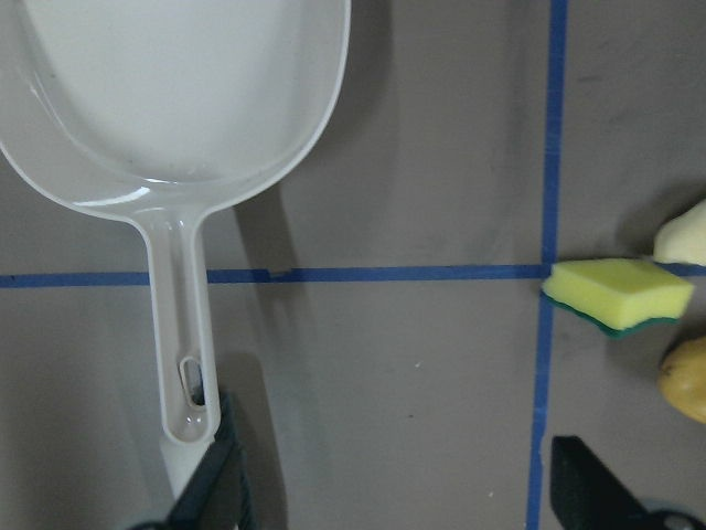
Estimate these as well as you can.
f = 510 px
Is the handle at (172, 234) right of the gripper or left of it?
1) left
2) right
1) left
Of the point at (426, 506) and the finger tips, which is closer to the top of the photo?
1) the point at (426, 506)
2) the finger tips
2) the finger tips
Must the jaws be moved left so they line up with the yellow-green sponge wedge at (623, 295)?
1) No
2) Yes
1) No
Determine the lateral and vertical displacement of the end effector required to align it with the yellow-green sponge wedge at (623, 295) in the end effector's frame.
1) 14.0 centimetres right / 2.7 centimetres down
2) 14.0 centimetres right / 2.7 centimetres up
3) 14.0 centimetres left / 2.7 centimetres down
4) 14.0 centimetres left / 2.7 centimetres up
2) 14.0 centimetres right / 2.7 centimetres up
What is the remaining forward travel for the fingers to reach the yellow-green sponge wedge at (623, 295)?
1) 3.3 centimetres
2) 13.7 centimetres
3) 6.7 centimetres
2) 13.7 centimetres
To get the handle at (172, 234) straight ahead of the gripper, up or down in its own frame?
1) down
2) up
2) up
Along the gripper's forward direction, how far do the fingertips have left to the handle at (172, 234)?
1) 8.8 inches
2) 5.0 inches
2) 5.0 inches
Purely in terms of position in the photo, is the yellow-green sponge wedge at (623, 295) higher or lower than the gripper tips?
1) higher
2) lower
1) higher
